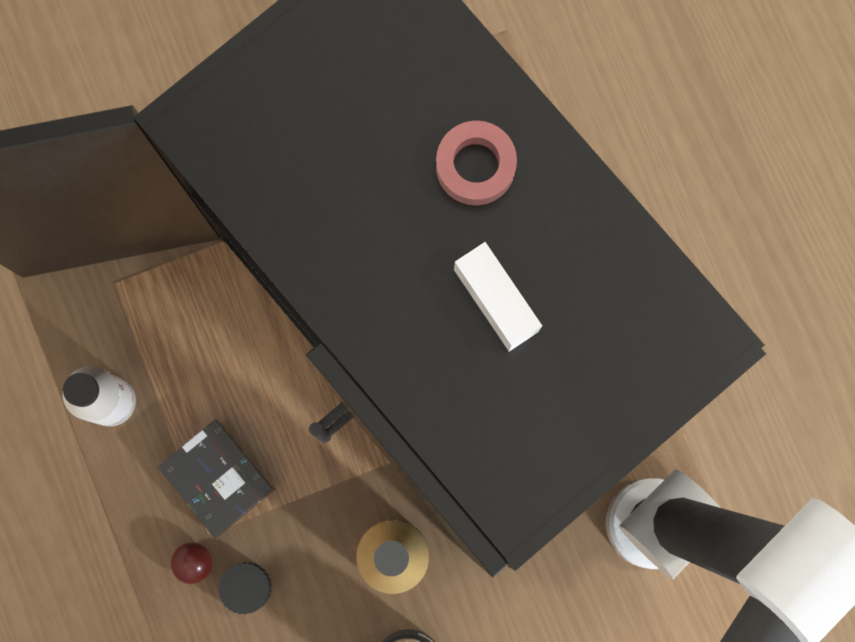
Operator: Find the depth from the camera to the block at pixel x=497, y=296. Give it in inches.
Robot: 39.5
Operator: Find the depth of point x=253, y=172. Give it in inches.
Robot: 41.3
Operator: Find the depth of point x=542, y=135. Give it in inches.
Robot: 41.5
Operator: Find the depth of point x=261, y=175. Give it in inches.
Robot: 41.3
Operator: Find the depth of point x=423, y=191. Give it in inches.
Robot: 41.2
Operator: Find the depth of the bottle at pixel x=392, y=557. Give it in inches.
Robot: 50.4
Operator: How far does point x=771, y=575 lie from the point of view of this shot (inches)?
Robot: 37.0
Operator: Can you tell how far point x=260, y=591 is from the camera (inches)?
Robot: 56.1
